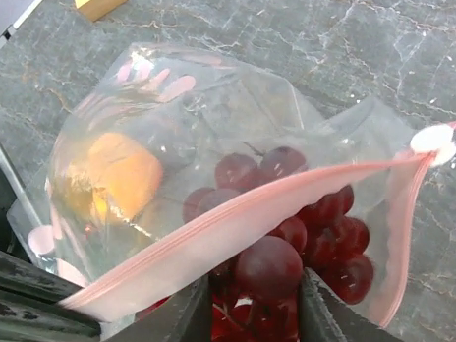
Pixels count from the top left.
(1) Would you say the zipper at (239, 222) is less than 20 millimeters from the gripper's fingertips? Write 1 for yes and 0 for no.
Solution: 0
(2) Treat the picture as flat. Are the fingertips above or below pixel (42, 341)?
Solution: above
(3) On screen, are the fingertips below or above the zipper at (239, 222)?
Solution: below
